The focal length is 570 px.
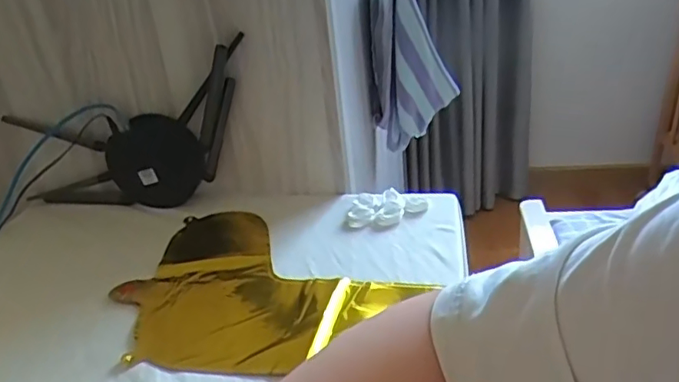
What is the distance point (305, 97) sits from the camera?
666 mm

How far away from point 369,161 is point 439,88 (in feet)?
0.644

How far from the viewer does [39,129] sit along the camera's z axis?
2.408ft

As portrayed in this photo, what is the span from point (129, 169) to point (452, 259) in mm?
405

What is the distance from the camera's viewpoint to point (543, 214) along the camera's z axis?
129.3 centimetres

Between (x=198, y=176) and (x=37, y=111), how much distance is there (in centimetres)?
22.2

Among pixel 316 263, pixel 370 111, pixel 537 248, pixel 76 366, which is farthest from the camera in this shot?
pixel 537 248

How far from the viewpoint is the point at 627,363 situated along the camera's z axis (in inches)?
10.98

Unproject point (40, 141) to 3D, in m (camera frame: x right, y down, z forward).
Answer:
(-0.380, -0.064, 0.737)

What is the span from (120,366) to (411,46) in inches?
25.16

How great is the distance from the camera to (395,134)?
1.076m

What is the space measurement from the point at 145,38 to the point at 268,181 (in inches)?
8.61

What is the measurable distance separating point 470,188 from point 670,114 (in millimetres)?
788

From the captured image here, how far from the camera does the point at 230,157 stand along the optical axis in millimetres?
707

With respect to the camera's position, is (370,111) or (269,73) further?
(370,111)

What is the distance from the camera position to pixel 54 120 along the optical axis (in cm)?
73.3

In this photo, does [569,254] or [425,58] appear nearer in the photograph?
[569,254]

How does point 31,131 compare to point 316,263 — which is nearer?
point 316,263

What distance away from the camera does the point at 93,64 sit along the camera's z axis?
0.688 metres

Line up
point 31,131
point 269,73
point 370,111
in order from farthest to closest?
point 370,111, point 31,131, point 269,73

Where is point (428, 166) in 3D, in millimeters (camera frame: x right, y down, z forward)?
(286, -79, 1823)

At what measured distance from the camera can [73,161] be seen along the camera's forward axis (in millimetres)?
743

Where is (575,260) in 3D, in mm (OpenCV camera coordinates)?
(125, 37, 300)
